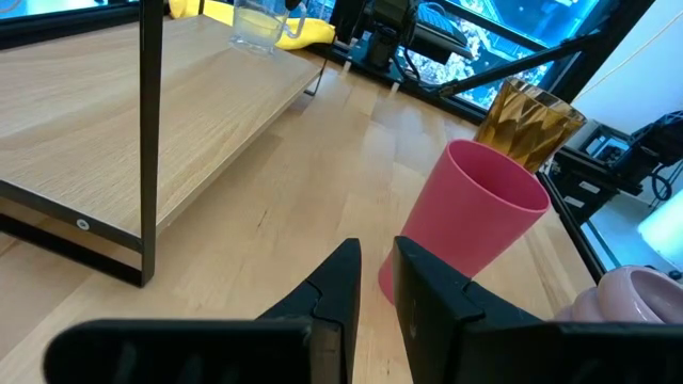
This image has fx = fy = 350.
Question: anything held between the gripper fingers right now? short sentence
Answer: No, there is nothing held between the fingers.

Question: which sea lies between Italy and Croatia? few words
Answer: The Adriatic Sea

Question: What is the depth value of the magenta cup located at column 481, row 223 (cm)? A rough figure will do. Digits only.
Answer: 21

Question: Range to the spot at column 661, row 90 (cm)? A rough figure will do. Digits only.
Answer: 277

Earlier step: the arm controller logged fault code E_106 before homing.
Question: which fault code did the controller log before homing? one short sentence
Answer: The controller logged fault code E_106.

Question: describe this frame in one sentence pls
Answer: A black two-finger gripper is over a light wooden surface with a pink cup, an amber glass, a clear mug and a wooden shelf with a black metal frame.

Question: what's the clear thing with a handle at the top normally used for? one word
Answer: Drinking

